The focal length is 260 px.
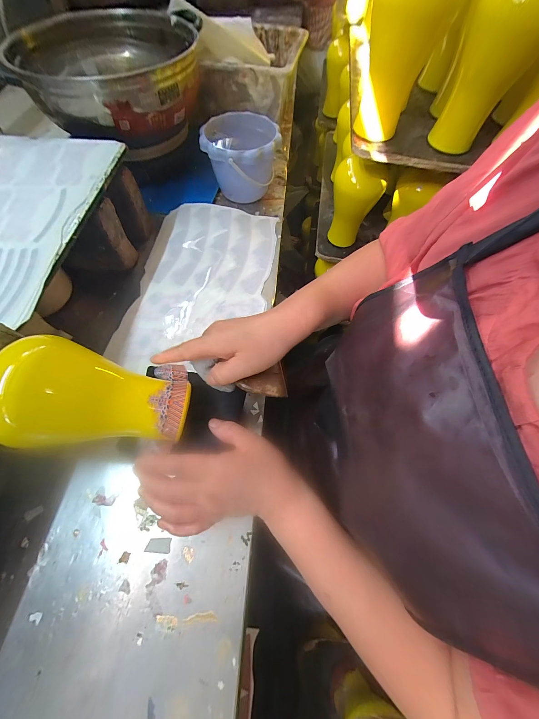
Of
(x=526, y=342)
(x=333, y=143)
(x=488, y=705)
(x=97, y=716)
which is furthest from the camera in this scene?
(x=333, y=143)

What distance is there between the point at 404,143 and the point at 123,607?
28.97 inches

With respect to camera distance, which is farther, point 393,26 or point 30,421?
point 393,26

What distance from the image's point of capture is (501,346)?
165mm

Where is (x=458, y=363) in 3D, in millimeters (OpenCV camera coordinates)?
(125, 3, 171)

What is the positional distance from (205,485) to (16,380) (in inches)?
7.53

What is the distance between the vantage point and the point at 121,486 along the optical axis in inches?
13.28

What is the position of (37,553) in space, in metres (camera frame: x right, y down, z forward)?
(-0.274, 0.229, 0.304)

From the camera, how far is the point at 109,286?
471 millimetres

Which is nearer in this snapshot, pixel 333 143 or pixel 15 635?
pixel 15 635

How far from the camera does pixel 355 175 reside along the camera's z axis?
48.7 centimetres

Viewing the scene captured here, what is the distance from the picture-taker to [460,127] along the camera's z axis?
1.286 ft

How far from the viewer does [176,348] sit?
276 mm

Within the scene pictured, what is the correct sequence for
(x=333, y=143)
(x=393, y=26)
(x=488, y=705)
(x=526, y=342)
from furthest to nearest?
(x=333, y=143) → (x=393, y=26) → (x=488, y=705) → (x=526, y=342)

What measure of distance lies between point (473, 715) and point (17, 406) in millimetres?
421

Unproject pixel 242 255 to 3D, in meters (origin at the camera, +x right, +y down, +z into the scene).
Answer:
(-0.055, -0.208, 0.516)

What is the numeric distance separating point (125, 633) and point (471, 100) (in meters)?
0.793

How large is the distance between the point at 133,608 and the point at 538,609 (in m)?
0.355

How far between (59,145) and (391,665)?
78.6 cm

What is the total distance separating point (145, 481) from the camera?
0.258 meters

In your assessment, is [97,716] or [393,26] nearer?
[97,716]

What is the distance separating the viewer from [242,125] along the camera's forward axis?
1.845 feet

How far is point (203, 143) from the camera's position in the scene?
0.500 m
